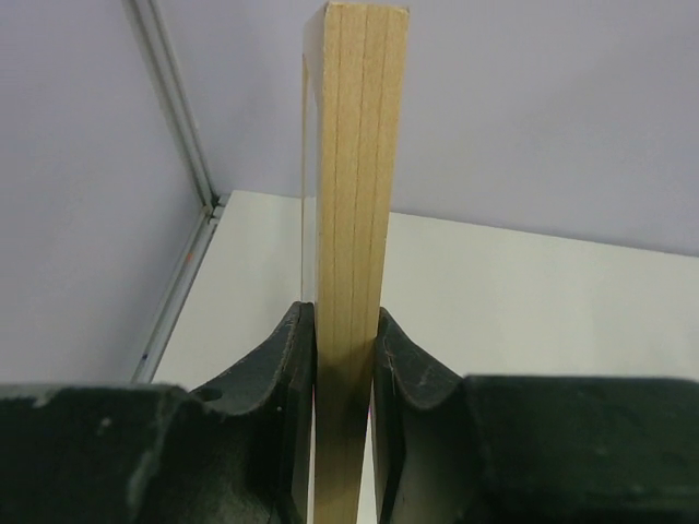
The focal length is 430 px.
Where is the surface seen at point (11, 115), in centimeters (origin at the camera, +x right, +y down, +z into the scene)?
(-30.0, -13.2, 37.6)

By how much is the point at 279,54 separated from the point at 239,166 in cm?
23.6

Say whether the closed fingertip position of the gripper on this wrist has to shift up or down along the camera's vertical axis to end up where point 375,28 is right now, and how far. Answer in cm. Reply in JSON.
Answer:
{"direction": "up", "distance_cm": 6.2}

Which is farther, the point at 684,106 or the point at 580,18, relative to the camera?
the point at 684,106

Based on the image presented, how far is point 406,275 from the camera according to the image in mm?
697

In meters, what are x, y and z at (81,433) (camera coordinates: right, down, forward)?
(-0.020, 0.013, 0.032)

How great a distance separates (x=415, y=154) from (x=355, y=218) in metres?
0.591

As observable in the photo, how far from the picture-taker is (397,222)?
2.496 ft

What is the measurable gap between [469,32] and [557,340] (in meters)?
0.446

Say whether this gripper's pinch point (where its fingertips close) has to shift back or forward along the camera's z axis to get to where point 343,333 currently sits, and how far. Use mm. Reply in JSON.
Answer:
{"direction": "back", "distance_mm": 39}

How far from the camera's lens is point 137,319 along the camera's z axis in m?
0.638

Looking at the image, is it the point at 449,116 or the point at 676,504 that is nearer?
the point at 676,504

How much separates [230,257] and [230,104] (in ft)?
0.778

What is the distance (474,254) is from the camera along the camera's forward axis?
0.726m

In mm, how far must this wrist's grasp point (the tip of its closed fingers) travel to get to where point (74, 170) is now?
447

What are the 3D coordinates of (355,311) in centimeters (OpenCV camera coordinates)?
(0.1, 1.2, 10.8)

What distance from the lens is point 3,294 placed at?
39.8 cm

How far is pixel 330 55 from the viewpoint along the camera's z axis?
0.080 metres

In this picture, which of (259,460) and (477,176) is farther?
(477,176)

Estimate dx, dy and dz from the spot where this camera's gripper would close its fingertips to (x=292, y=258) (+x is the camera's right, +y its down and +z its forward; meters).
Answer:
(-0.092, -0.028, 0.557)

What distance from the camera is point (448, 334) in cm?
63.9

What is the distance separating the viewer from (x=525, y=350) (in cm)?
63.0

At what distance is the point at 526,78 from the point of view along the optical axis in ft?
1.730

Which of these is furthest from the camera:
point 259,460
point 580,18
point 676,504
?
point 580,18

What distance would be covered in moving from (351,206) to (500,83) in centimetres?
52.7

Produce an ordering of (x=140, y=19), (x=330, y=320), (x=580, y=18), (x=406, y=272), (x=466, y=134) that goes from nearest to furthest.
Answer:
(x=330, y=320), (x=580, y=18), (x=140, y=19), (x=466, y=134), (x=406, y=272)
